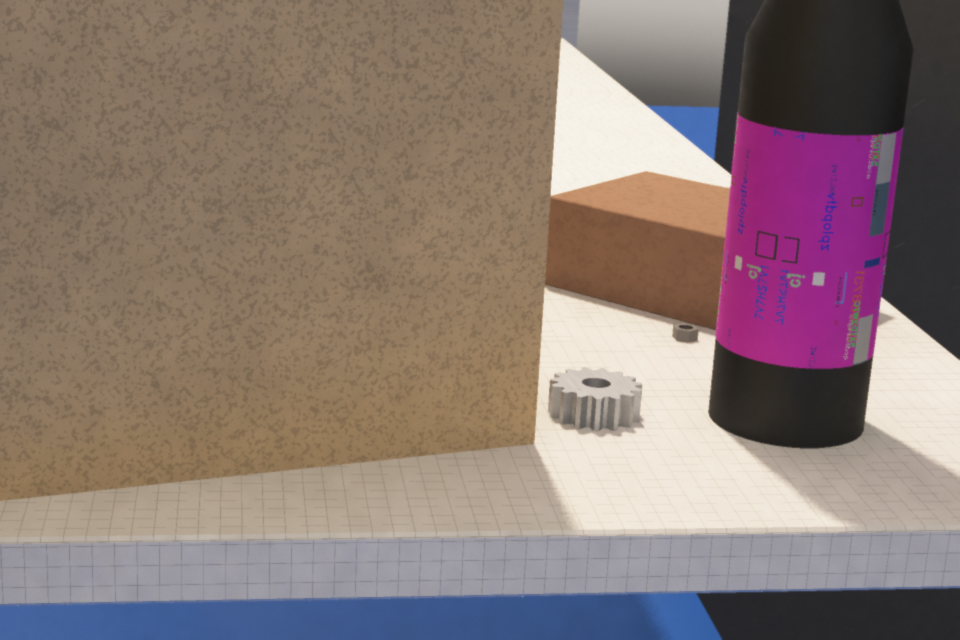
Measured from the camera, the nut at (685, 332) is 92 cm away.
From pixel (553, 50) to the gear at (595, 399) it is 17 cm.
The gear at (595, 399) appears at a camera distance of 79 cm.
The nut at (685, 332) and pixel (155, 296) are 35 cm apart.
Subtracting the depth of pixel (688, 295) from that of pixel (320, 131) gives -27 cm.
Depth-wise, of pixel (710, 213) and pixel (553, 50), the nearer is pixel (553, 50).
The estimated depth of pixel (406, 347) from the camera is 73 cm.
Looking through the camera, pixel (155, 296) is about 68 cm away.
